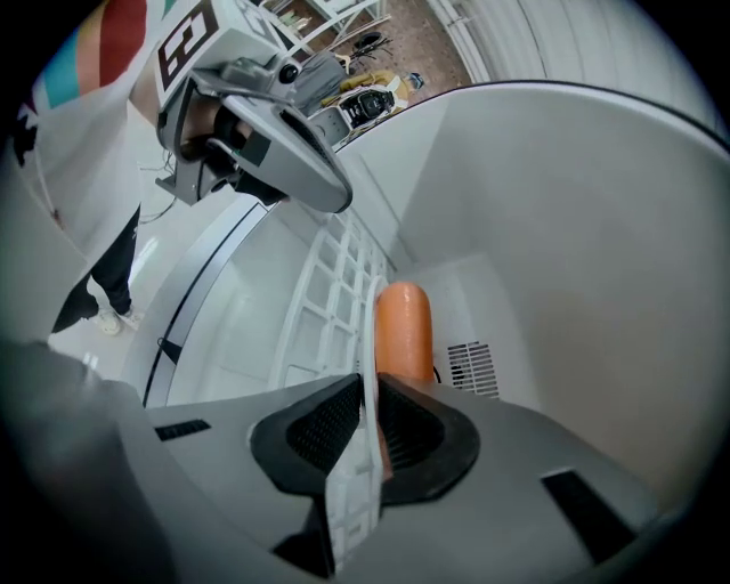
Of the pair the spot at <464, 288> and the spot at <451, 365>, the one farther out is the spot at <464, 288>.
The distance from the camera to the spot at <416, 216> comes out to 19.8 cm.
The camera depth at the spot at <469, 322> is 19.2 cm.
